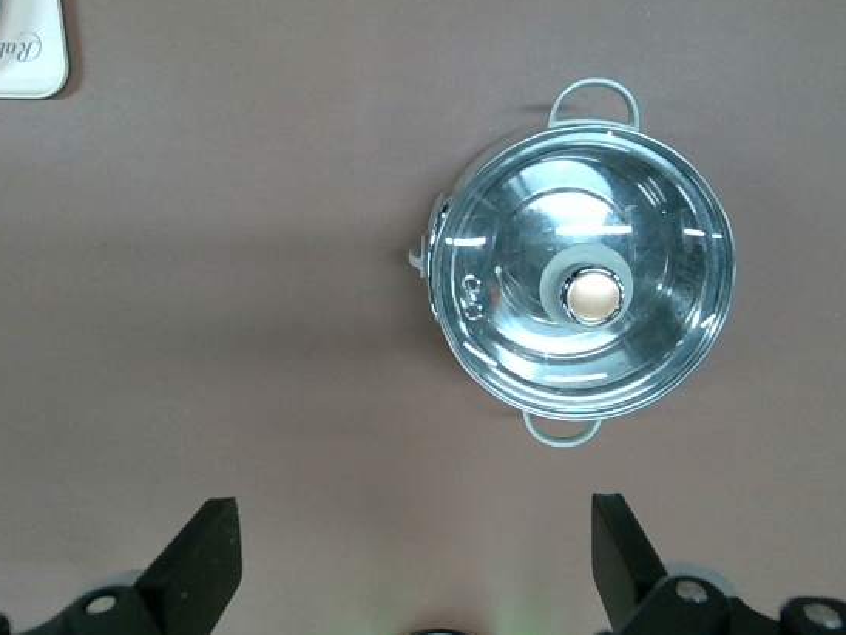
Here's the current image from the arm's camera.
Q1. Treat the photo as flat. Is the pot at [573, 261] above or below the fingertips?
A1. above

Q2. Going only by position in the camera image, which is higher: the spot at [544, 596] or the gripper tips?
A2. the gripper tips

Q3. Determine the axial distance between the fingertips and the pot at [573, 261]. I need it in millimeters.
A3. 284 mm

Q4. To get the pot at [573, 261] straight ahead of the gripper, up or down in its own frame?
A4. up

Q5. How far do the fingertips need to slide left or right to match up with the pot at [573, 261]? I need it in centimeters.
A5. right by 10.0 cm

